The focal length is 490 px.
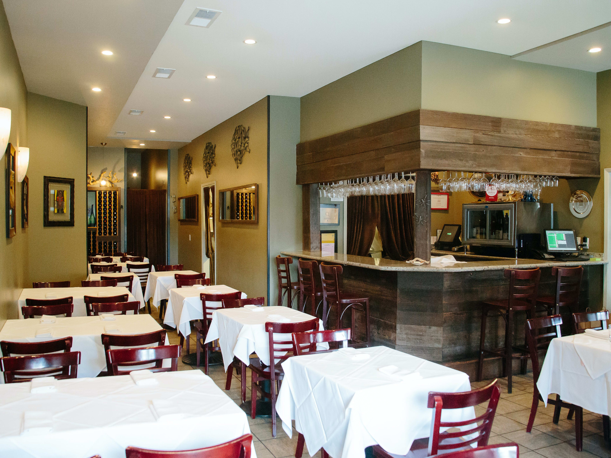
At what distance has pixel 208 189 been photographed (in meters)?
10.2

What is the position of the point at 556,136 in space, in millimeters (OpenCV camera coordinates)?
(2942, -1081, 5766)

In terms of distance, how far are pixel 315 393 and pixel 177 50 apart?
13.8 ft

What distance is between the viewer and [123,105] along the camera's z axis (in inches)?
299

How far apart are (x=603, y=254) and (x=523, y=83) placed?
7.33ft

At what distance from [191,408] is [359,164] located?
4231 mm

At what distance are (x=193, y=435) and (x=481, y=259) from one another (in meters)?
5.64

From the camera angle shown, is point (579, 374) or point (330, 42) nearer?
point (579, 374)

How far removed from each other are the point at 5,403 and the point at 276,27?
3.89 metres

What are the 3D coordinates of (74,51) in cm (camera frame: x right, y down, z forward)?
(-240, -184, 511)

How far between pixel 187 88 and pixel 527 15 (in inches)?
172

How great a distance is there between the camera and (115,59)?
5.36 meters

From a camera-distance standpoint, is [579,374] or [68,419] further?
[579,374]

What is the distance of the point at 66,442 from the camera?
186 cm

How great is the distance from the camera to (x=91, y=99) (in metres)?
7.13

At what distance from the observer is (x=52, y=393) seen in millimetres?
2326

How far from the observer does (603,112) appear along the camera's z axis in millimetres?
6027

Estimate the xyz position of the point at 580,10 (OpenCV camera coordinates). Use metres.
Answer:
(2.43, -1.94, 4.35)

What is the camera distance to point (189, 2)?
4230 millimetres

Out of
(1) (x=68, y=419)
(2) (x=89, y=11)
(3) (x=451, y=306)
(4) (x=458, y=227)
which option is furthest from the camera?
(4) (x=458, y=227)

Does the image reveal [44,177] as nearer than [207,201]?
Yes

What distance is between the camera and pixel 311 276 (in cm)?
573

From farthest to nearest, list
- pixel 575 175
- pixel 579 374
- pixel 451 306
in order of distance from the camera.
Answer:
pixel 575 175 > pixel 451 306 > pixel 579 374
